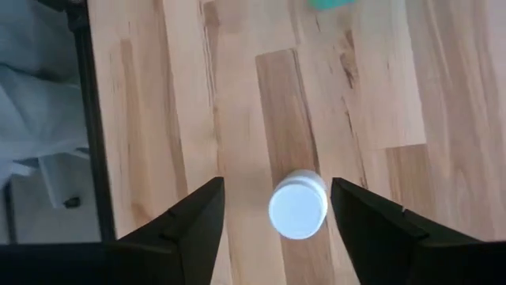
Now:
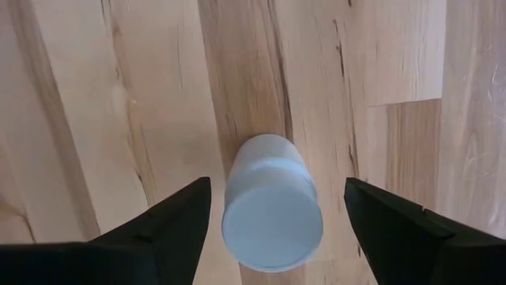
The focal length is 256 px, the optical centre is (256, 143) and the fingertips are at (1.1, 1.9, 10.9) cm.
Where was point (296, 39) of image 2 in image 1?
[318, 110]
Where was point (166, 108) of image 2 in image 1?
[239, 154]
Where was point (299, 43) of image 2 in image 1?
[320, 112]
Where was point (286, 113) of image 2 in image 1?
[314, 155]
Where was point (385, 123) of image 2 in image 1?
[385, 161]
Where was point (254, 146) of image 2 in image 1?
[292, 174]
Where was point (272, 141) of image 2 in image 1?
[303, 171]
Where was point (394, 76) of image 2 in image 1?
[388, 129]
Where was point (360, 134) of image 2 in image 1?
[368, 169]
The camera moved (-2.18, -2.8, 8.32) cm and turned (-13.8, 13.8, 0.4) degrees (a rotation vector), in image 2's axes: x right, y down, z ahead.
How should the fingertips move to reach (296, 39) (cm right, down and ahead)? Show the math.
Same point in image 1: (318, 110)
Lens distortion: small
With the camera's turn undone = (318, 110) rotated by (13.8, -13.8, -0.4) degrees = (256, 45)
Disparity in x = 256 - 296 = -40 px
Pixels from centre = 256 - 256 = 0 px
Depth = (focal length · move right - pixels from centre · move ahead) / disparity = (256 · (-2.18) - 0 · 8.32) / (-40) = (-558.08 - 0) / (-40) = -558.08 / (-40) = 14.0 cm
Right of the camera = (x - centre x) · depth / focal length = (296 - 256) · 14.0 / 256 = 2.2 cm
Down from the camera = (y - centre y) · depth / focal length = (39 - 143) · 14.0 / 256 = -5.7 cm
From the fingertips = (right, down, depth) - fingertips = (2.2, -5.7, 14.0) - (1.1, 1.9, 10.9) = (1.1, -7.6, 3.1) cm
Between the fingers? no
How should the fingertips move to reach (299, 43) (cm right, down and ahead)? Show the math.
Same point in image 1: (320, 112)
Lens distortion: small
With the camera's turn undone = (320, 112) rotated by (13.8, -13.8, -0.4) degrees = (258, 48)
Disparity in x = 258 - 299 = -41 px
Pixels from centre = 258 - 256 = 2 px
Depth = (focal length · move right - pixels from centre · move ahead) / disparity = (256 · (-2.18) - 2 · 8.32) / (-41) = (-558.08 - 16.64) / (-41) = -574.72 / (-41) = 14.0 cm
Right of the camera = (x - centre x) · depth / focal length = (299 - 256) · 14.0 / 256 = 2.4 cm
Down from the camera = (y - centre y) · depth / focal length = (43 - 143) · 14.0 / 256 = -5.5 cm
From the fingertips = (right, down, depth) - fingertips = (2.4, -5.5, 14.0) - (1.1, 1.9, 10.9) = (1.3, -7.4, 3.1) cm
Between the fingers? no
